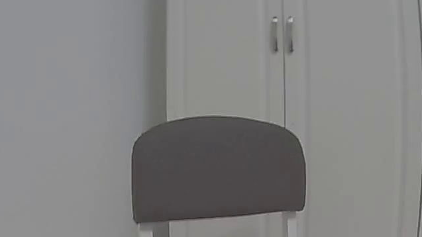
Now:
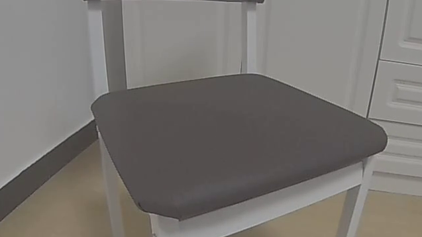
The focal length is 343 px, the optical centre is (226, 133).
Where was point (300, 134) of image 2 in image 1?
out of view
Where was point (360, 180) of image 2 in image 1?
out of view
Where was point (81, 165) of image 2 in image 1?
out of view
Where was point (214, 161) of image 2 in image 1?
out of view
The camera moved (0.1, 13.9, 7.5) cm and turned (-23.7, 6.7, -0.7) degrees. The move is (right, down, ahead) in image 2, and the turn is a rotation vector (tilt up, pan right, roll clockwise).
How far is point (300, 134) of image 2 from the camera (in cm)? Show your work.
In image 1: out of view, so can't triangulate
Estimated depth ~ 47.1 cm
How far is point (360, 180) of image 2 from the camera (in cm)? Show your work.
In image 1: out of view, so can't triangulate
Estimated depth ~ 52.5 cm
